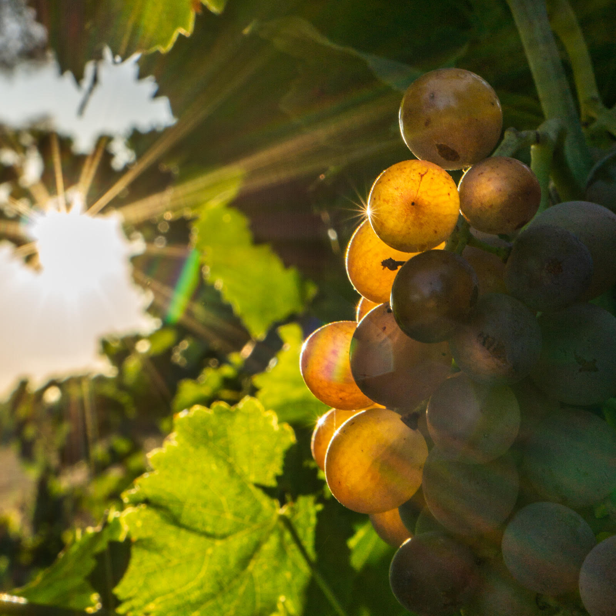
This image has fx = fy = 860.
Operator: Between the green grape leaf located at <312, 40> and the green grape located at <395, 362>, which is further from where the shot was taken? Answer in a sentence.
Robot: It would be the green grape leaf.
Operator: Can you estimate how wide the yellow grape located at <374, 461> actually is? I need it in inches. Tell me briefly.
Robot: About 0.6 inches across.
Operator: Teleop here, how wide is the green grape located at <395, 362> so I can set the jaws? I need it in inches. Tell me briefly.
Robot: roughly 0.6 inches
Operator: What's the distance from my viewpoint to the green vine stem located at <545, 156>? I need it in inches. Answer in a sentence.
Robot: It's roughly 5.7 inches from the lens.
Operator: What depth does the camera see the yellow grape located at <374, 461> at? I need it in inches. Answer in a sentence.
Robot: It's about 5.4 inches away.
